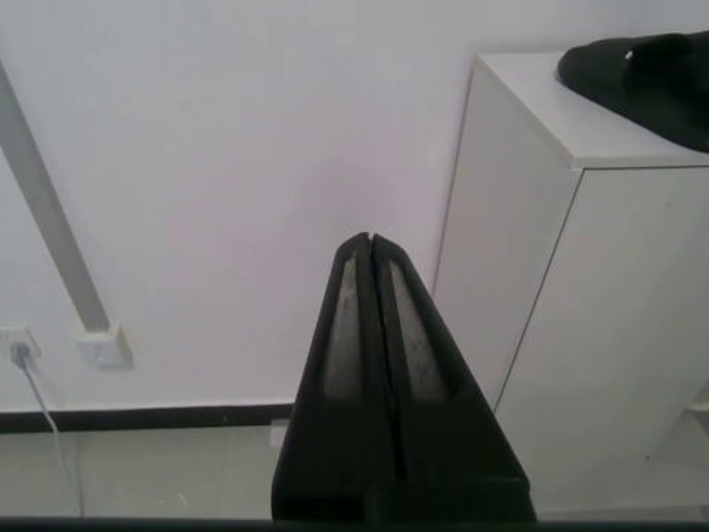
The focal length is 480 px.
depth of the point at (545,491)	784 millimeters
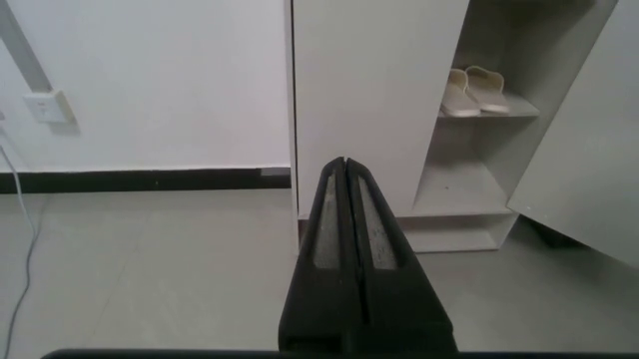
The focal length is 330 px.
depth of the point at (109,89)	827 millimeters
